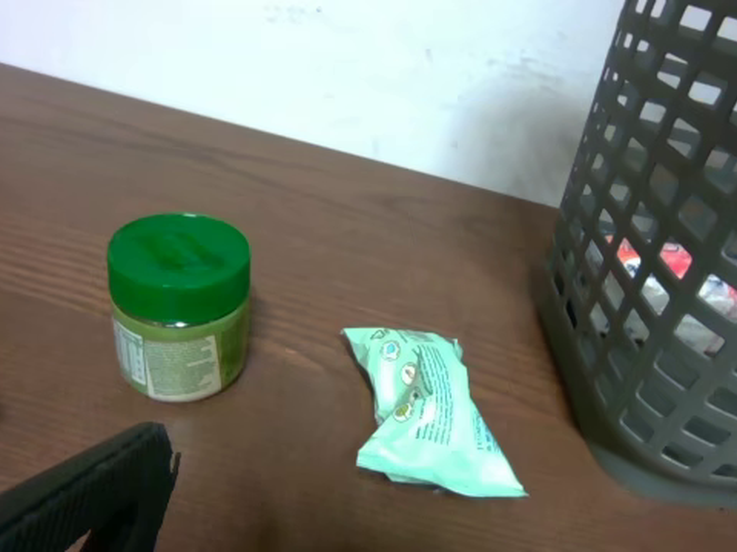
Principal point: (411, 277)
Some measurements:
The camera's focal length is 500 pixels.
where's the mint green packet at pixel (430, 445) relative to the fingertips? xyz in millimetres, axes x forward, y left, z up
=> (145, -10, -48)
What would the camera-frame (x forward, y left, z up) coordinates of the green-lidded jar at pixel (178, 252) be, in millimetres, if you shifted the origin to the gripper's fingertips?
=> (148, 114, 46)
